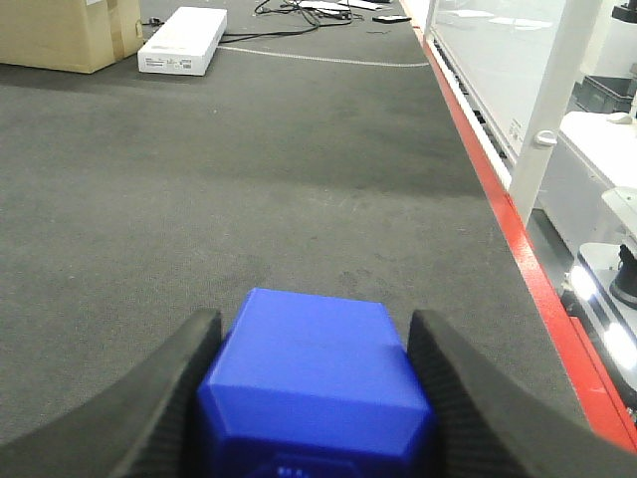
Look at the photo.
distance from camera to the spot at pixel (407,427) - 9 cm.
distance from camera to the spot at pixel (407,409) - 9 cm.
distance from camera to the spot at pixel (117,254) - 52 cm.
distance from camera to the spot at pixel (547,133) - 64 cm.
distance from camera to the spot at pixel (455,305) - 49 cm.
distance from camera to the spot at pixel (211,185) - 67 cm.
